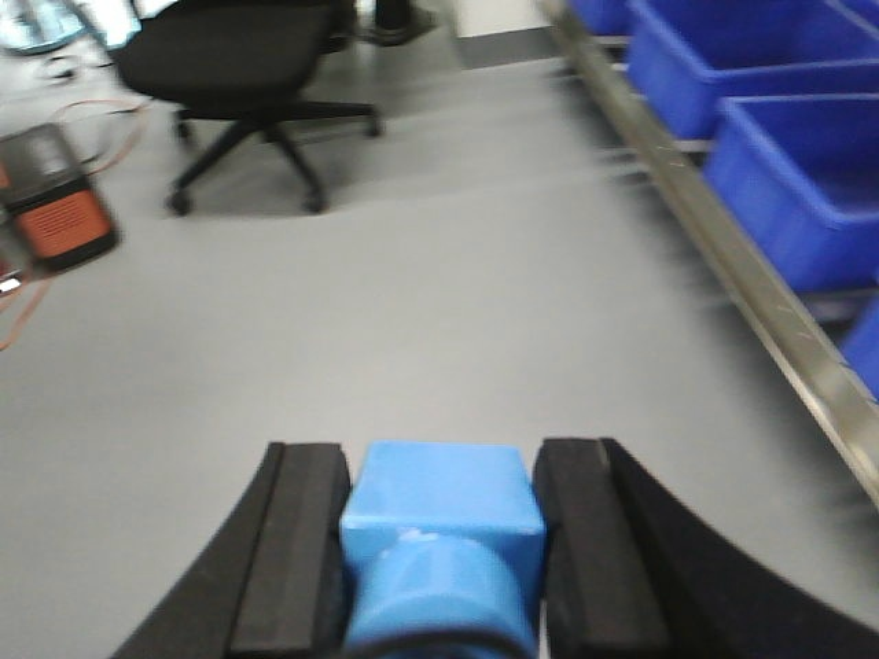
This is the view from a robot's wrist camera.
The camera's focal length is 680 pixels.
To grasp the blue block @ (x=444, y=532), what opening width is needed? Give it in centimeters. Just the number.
3.0

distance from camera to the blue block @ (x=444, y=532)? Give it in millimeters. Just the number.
103

